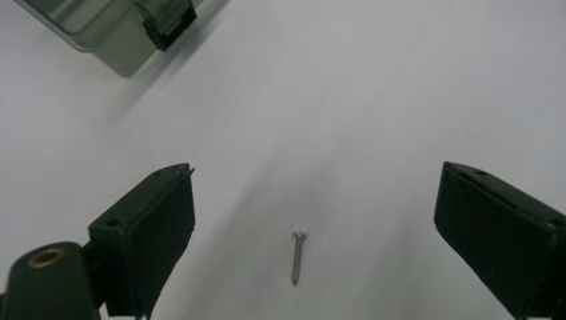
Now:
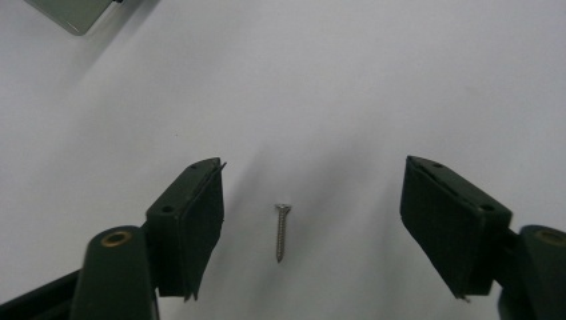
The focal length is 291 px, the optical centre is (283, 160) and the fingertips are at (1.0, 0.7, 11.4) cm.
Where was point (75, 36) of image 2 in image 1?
[123, 78]
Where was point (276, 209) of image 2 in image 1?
[294, 237]
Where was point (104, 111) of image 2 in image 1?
[143, 143]
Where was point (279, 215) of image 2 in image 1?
[296, 242]
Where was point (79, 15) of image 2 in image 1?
[128, 60]
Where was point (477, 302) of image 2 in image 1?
out of view
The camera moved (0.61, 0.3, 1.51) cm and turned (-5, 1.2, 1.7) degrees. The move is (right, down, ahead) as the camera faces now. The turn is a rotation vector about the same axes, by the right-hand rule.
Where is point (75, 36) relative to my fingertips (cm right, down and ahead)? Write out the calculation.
In image 1: (123, 78)
Lens distortion: small
With the camera's turn undone = (123, 78) rotated by (5, -1.2, -1.7) degrees = (107, 54)
Shift in x = 107 − 75 = 32 px
Pixels from centre = 107 − 283 = -176 px
Depth = (focal length × move right − pixels from centre × move ahead) / shift = (291 × 0.61 − (-176) × 1.51) / 32 = (177.51 − (-265.76)) / 32 = 443.27 / 32 = 13.9 cm
Right of the camera ≈ -10.1 cm
Down from the camera ≈ -6.0 cm
From the fingertips = (right, down, depth) − fingertips = (-10.1, -6.0, 13.9) − (1.0, 0.7, 11.4) = (-11.1, -6.7, 2.5) cm
Between the fingers? no
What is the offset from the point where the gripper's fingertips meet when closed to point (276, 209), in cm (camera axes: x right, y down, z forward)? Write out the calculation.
In image 1: (294, 237)
Lens distortion: small
With the camera's turn undone = (294, 237) rotated by (5, -1.2, -1.7) degrees = (290, 210)
Shift in x = 290 − 276 = 14 px
Pixels from centre = 290 − 283 = 7 px
Depth = (focal length × move right − pixels from centre × move ahead) / shift = (291 × 0.61 − 7 × 1.51) / 14 = (177.51 − 10.57) / 14 = 166.94 / 14 = 11.9 cm
Right of the camera = (x − centre x) × depth / focal length = (276 − 283) × 11.9 / 291 = -0.3 cm
Down from the camera = (y − centre y) × depth / focal length = (209 − 160) × 11.9 / 291 = 2.0 cm
From the fingertips = (right, down, depth) − fingertips = (-0.3, 2.0, 11.9) − (1.0, 0.7, 11.4) = (-1.3, 1.3, 0.5) cm
Between the fingers? maybe
